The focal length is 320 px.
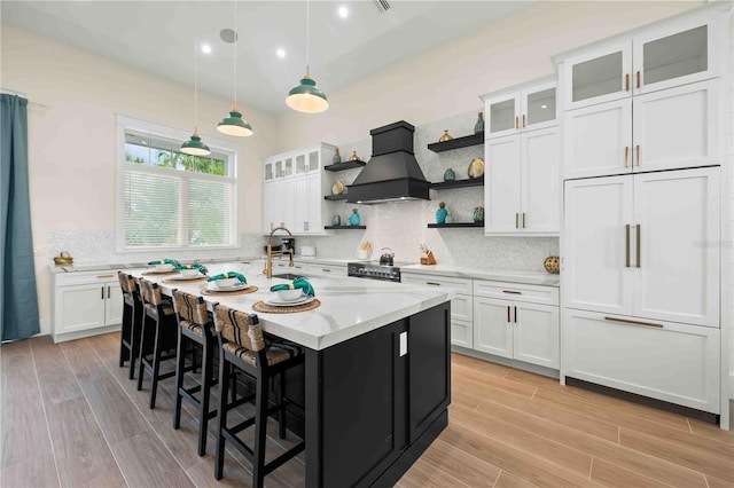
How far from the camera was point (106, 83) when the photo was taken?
4.53 m

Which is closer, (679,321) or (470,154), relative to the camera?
(679,321)

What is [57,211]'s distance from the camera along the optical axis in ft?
13.6

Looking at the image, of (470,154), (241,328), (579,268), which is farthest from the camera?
(470,154)

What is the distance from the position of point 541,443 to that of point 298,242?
511cm

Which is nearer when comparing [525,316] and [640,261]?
[640,261]

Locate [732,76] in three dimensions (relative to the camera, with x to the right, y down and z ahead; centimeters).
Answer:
(310, -142, 268)

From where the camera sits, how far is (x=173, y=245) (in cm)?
527

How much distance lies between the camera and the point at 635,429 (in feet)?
7.03

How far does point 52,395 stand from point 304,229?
12.0 ft

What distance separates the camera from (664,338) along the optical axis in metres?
2.34

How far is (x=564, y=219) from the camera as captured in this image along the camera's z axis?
2.76 meters

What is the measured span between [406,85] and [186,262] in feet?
14.8

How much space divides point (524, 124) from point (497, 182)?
62 cm

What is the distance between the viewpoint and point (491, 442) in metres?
2.01

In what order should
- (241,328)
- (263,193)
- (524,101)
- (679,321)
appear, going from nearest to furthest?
(241,328) < (679,321) < (524,101) < (263,193)

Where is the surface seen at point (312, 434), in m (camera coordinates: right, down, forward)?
(-0.22, 0.78, 1.29)

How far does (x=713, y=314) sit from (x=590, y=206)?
1056mm

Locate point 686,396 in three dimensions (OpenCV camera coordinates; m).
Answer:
(2.28, 1.09, 2.26)

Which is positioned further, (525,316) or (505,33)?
(505,33)

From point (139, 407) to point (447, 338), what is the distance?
2356mm

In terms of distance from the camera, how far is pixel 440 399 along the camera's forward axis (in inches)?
83.4

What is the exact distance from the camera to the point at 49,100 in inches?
160
